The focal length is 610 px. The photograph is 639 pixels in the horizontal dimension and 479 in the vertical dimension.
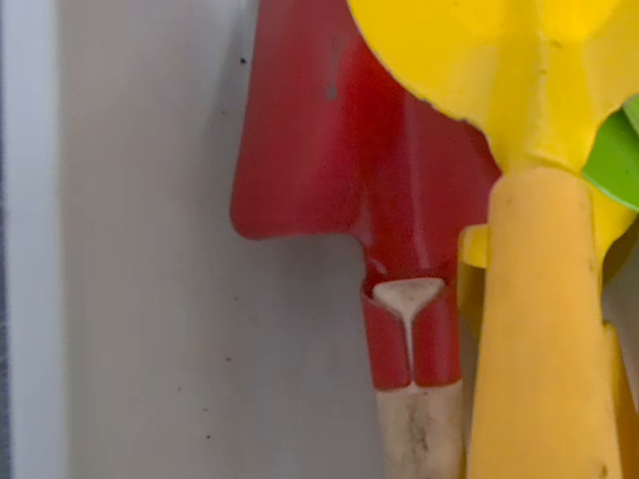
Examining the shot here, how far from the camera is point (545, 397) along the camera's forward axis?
0.077m

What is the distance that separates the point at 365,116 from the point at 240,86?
0.042 metres

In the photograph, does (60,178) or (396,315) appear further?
(396,315)

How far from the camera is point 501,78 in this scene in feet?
0.352

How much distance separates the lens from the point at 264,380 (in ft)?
0.490

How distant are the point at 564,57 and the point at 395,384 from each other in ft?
0.212

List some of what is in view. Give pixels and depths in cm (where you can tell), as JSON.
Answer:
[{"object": "red shovel", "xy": [322, 116], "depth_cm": 13.3}, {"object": "box", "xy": [115, 261]}]

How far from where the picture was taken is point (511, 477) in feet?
0.241

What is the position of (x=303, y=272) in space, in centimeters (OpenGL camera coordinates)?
(-0.2, -0.8, -15.4)

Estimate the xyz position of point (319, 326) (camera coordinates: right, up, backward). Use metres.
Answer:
(0.001, -0.019, -0.151)

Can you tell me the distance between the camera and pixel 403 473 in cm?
11.6

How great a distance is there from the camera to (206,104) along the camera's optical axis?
162 mm

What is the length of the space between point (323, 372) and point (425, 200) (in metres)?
0.050

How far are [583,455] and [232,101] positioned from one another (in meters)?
0.117

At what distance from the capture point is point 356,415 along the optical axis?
0.483 feet

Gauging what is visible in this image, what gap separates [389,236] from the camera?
4.83 inches
